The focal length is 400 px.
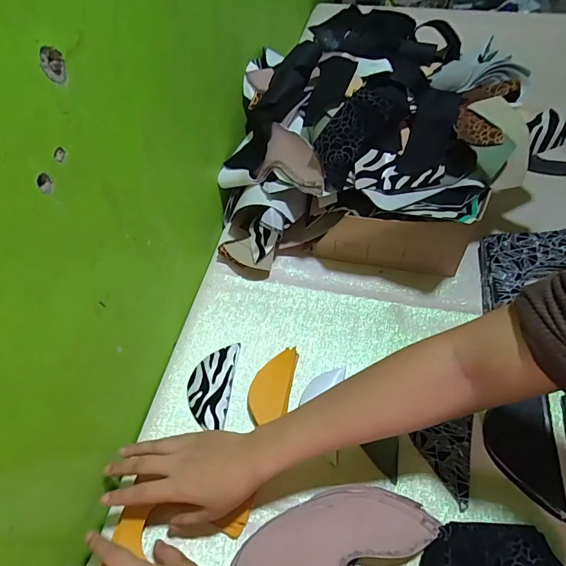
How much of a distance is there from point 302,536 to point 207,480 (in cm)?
10.8

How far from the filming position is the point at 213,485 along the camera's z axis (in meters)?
0.36

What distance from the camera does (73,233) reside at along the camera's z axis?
315mm

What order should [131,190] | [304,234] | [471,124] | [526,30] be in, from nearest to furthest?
[131,190] → [471,124] → [304,234] → [526,30]

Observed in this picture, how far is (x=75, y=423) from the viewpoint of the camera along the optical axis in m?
0.36

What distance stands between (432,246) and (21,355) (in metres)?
0.45

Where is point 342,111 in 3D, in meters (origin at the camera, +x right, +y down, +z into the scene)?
(0.069, -0.196, 0.464)

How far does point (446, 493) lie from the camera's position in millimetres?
415

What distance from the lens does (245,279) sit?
0.57 metres

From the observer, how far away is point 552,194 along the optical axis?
60.5 cm

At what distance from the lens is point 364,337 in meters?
0.51

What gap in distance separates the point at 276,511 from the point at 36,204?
36.3 centimetres

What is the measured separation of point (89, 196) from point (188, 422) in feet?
0.92

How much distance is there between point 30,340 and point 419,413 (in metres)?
0.31

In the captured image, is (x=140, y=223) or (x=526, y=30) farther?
(x=526, y=30)

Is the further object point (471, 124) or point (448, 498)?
point (471, 124)

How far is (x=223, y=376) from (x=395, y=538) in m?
0.25

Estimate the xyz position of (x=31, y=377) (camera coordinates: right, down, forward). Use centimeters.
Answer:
(-18.8, 7.0, 29.8)

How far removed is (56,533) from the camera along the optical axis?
35.9cm

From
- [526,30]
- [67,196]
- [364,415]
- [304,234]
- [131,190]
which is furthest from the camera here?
[526,30]

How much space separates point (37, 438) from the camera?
31.3cm

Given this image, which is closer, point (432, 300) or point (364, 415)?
point (364, 415)

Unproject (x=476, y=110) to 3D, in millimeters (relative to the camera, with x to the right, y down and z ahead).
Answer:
(237, -212, 498)
